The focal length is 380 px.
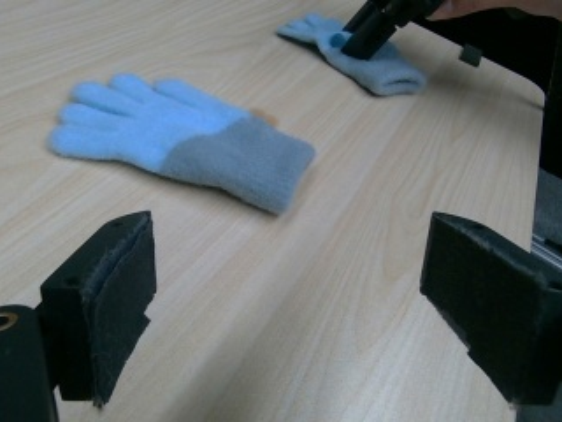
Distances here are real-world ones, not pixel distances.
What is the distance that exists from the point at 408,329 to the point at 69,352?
15.0 cm

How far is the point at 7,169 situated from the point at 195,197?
8.7 cm

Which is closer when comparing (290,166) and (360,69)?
(290,166)

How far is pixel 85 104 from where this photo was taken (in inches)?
7.98

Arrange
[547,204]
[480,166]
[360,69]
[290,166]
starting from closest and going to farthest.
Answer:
[290,166]
[480,166]
[360,69]
[547,204]

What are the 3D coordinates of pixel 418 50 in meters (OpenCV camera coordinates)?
(0.138, -0.162, 0.393)

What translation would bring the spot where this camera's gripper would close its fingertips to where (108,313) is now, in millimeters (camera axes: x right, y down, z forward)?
(-34, 11, -46)

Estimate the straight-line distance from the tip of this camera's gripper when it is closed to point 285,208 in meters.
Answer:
0.074

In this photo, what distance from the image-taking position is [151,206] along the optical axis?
0.178 m

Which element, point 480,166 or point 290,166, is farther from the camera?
point 480,166

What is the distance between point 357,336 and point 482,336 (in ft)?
0.290

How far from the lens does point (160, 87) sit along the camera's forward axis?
0.740 ft

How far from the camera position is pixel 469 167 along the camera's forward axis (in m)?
0.278

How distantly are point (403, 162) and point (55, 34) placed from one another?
247 mm

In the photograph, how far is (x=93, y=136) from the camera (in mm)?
185

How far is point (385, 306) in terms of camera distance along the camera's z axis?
181 mm

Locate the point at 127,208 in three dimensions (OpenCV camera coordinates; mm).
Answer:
(-72, -1, 174)

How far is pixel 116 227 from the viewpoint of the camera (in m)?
0.084

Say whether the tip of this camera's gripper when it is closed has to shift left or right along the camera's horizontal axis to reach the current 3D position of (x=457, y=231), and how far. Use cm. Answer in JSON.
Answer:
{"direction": "right", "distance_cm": 3.8}

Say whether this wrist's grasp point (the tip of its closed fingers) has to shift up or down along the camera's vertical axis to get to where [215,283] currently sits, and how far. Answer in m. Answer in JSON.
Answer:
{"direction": "down", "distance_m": 0.024}

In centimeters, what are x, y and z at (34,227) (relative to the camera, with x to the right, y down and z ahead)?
(-10.4, 0.7, 15.4)

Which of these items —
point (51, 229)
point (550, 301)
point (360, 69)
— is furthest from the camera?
point (360, 69)

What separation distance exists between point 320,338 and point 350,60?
0.236 meters

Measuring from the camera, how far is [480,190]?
264 mm

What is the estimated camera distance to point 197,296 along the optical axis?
15.7 cm

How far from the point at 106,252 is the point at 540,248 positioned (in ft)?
4.573

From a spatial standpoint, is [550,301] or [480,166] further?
[480,166]
